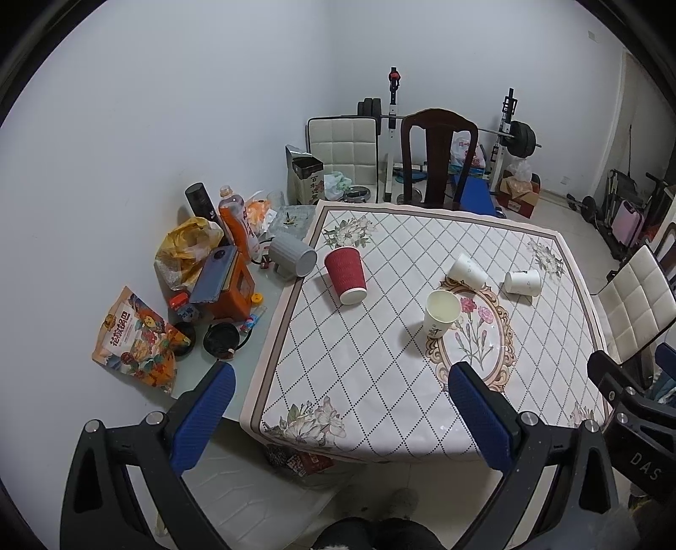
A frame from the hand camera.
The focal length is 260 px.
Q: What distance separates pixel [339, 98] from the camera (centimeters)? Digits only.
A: 186.3
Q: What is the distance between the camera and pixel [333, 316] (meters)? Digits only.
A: 0.575
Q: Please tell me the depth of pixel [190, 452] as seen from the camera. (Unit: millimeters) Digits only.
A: 64
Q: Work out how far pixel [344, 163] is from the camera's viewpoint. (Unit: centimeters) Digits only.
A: 141.9
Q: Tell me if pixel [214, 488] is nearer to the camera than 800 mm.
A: Yes.
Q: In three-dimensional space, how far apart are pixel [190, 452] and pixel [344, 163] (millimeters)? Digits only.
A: 1565
